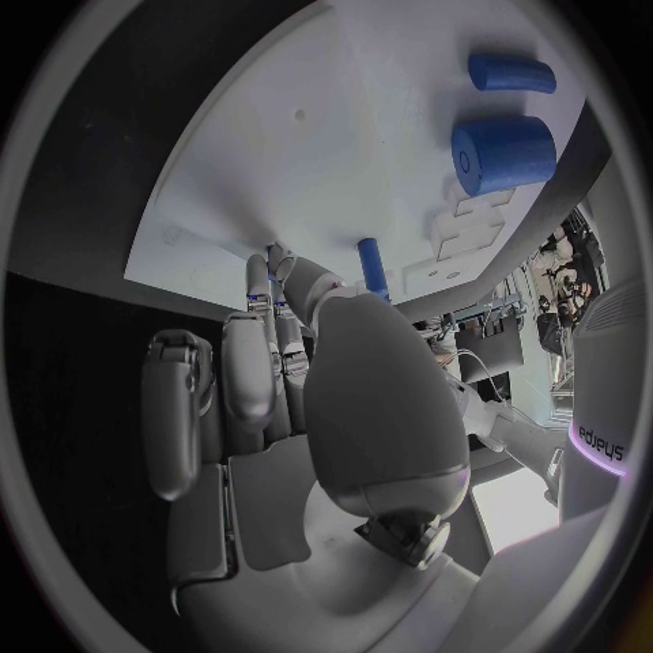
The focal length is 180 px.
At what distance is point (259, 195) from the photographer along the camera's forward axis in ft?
0.28

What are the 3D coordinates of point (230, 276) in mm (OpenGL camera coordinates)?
(-98, 42, -181)

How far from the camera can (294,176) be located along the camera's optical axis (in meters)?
0.08

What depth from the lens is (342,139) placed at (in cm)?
6.9

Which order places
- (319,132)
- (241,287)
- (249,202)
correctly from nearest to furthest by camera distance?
(319,132), (249,202), (241,287)

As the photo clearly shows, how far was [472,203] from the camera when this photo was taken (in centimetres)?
10.0

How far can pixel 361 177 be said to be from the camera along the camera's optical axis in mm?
91

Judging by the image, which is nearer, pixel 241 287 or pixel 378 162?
pixel 378 162

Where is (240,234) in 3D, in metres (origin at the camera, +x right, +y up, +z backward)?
(-0.054, 0.048, -0.108)

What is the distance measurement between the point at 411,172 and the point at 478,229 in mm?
88

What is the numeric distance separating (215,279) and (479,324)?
67.81 inches

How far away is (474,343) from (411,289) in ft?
4.61

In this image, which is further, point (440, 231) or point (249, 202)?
point (440, 231)

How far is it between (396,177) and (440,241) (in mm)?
70

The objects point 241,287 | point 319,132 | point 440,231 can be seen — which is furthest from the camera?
point 241,287

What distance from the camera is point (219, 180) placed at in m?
0.07

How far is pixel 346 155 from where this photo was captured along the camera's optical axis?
77 mm

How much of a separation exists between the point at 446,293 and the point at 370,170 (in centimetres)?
39.6

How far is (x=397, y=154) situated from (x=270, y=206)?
0.08 meters

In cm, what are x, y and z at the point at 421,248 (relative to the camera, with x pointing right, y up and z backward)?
(11.1, 6.9, -18.0)

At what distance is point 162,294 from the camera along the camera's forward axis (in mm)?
184

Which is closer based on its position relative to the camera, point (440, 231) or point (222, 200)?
point (222, 200)

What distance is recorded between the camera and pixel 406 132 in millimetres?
70
